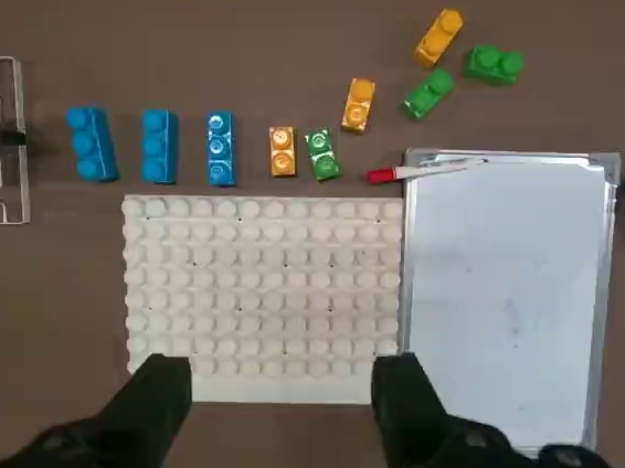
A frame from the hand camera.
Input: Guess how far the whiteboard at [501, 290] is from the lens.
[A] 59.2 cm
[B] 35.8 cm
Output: [A]
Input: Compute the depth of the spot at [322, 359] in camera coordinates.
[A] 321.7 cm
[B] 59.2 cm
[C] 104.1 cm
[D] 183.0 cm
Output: [B]
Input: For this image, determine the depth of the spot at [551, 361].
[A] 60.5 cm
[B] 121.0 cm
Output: [A]
